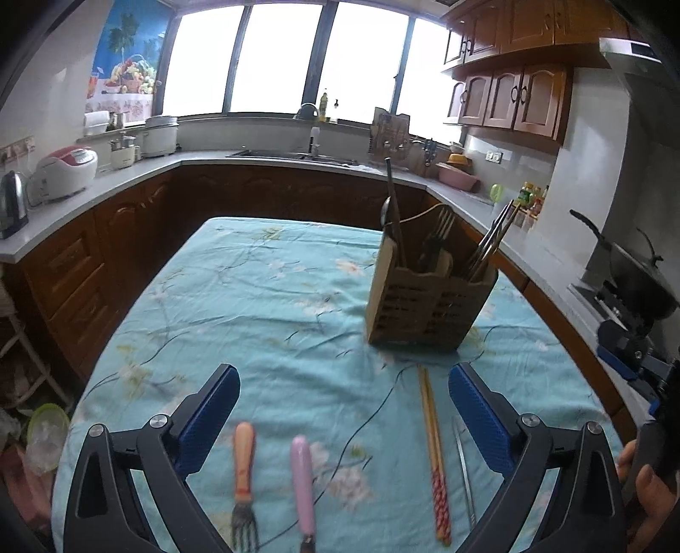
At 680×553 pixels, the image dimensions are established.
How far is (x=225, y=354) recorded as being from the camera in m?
0.28

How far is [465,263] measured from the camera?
342 millimetres

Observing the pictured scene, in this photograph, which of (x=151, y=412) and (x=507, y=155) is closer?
(x=151, y=412)

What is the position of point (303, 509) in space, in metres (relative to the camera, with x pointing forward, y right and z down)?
(0.158, -0.034, 0.180)

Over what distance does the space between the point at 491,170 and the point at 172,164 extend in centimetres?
203.7

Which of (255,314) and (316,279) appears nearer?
(255,314)

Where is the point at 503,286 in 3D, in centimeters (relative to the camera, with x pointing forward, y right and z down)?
(57.0, 40.1, -1.3)

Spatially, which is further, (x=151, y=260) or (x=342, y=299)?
(x=151, y=260)

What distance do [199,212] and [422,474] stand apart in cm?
160.0

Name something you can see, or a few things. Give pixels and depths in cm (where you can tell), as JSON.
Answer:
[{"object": "brown slatted utensil holder", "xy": [427, 298], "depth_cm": 30.7}, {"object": "pink-handled utensil", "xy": [303, 481], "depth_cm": 18.1}, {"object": "light blue flowered cloth", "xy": [272, 298], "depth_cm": 38.5}, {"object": "black pan", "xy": [629, 272]}, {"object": "orange-handled fork", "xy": [245, 477], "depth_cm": 16.9}]

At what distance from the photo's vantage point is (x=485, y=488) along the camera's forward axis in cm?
18.3

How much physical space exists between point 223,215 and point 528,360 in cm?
153.8

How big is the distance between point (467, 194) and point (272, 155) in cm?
130.9

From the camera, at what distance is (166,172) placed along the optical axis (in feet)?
3.43

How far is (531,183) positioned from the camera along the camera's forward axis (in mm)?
1107

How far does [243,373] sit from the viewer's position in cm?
26.7

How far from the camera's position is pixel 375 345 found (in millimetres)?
341

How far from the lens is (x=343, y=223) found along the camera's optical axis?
4.803ft
